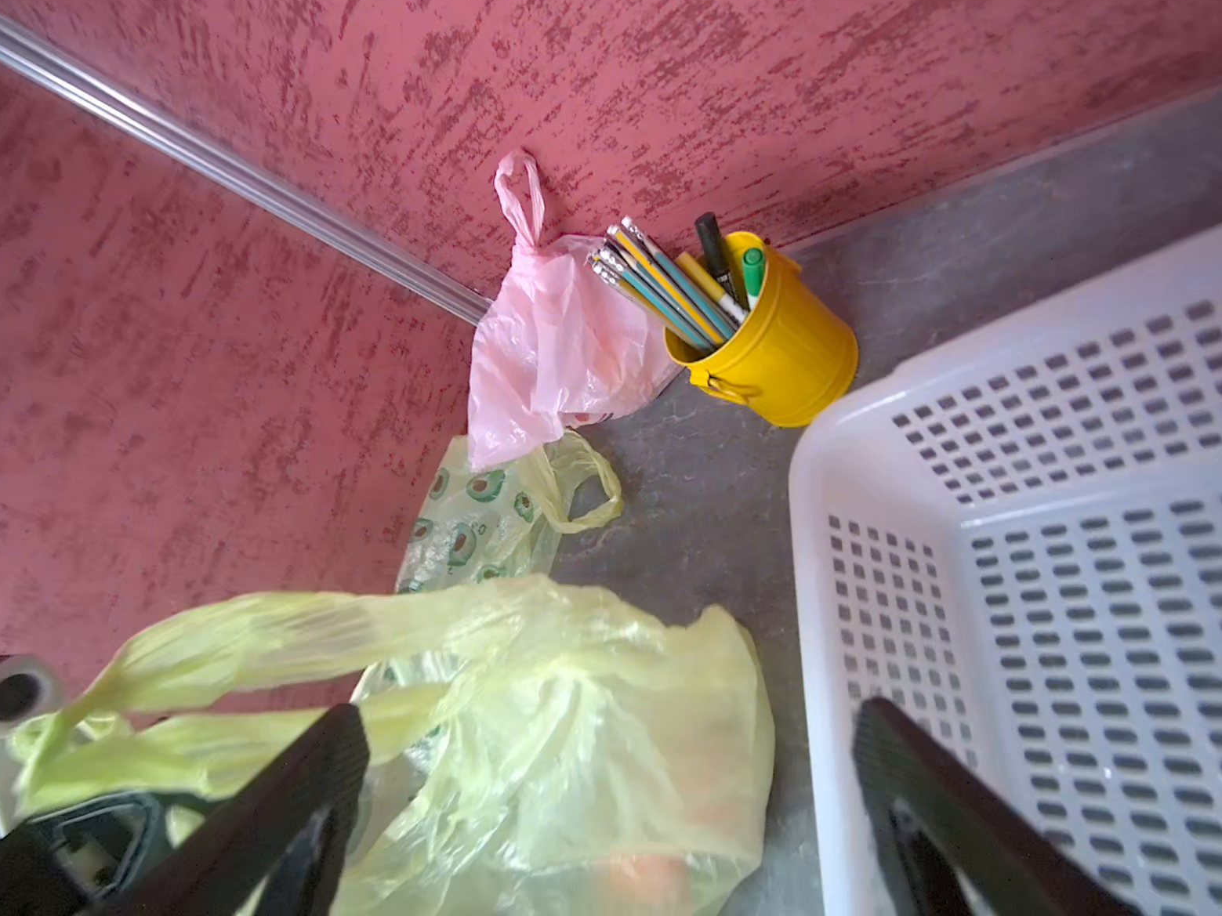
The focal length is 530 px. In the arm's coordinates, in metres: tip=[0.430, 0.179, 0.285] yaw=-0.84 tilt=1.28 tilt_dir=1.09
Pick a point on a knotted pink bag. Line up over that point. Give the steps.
Knotted pink bag: at (558, 357)
Spot straight below the gripper: (1067, 819)
Gap right in the picture ≈ -0.212 m
Gap up in the picture ≈ 0.334 m
Picture right, in the arm's axes = (cos(yaw), sin(yaw)) = (cos(-0.84), sin(-0.84)) = (0.667, -0.745)
Picture up, in the arm's axes = (-sin(yaw), cos(yaw)) = (0.745, 0.667)
Move = gap right · picture right + gap up · picture up = -0.212 · (0.667, -0.745) + 0.334 · (0.745, 0.667) = (0.107, 0.381) m
New position = tip + move = (0.430, 0.179) + (0.107, 0.381) = (0.537, 0.560) m
Distance to move = √(0.107² + 0.381²) = 0.396 m
Already lined up (within 0.02 m)? 0.396 ≥ 0.02, so no
